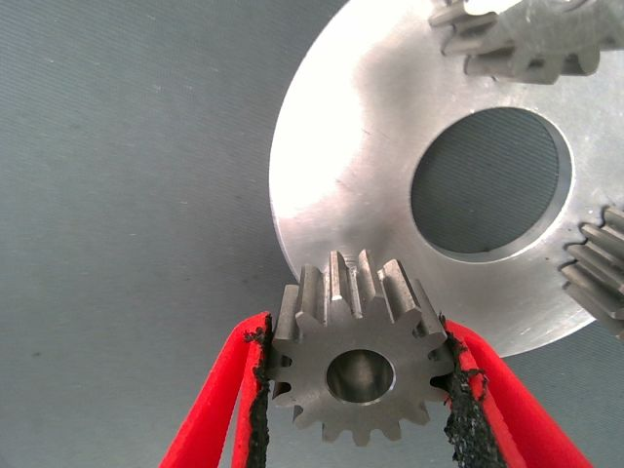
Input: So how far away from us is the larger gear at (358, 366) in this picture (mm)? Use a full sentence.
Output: From the lens, the larger gear at (358, 366) is about 93 mm away.
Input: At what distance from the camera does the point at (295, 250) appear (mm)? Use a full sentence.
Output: The picture puts the point at (295, 250) at a depth of 130 mm.
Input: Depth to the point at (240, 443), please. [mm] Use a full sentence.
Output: The point at (240, 443) appears at a camera distance of 64 mm.
